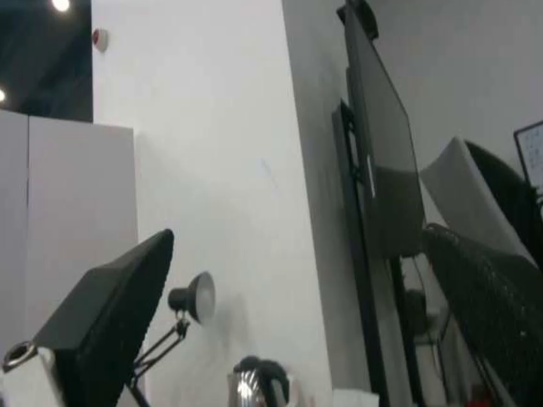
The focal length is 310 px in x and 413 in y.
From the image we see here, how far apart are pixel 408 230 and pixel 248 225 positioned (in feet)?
1.85

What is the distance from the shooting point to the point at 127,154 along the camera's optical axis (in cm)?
141.7

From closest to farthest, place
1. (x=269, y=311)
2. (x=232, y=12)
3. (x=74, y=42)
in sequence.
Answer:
(x=269, y=311) < (x=232, y=12) < (x=74, y=42)

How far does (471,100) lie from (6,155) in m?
3.19

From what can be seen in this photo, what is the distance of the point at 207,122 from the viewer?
120.2 centimetres

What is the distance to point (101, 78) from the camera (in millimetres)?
1651

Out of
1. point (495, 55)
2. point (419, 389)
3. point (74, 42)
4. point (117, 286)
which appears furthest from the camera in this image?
point (74, 42)

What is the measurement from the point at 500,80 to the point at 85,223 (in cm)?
309.8

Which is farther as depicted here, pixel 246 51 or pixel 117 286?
pixel 246 51

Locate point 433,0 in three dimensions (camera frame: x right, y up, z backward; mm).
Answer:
(1533, 1446, -2893)

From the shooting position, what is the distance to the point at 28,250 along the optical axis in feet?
3.80

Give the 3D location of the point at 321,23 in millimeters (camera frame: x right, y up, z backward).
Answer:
(214, 578, -1315)

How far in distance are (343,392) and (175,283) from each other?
73.9cm

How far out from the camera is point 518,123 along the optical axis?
8.080 ft

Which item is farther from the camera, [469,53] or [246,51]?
[469,53]

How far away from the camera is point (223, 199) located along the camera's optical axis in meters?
1.14

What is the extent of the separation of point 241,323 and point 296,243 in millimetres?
303

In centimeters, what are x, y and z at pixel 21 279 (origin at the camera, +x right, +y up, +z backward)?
(-92.3, -21.0, -112.6)

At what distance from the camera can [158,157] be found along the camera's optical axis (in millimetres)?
1351

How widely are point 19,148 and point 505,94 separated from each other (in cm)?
325.9

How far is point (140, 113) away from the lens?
1.44m

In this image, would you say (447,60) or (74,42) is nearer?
(447,60)

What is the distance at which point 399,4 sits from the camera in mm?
3068
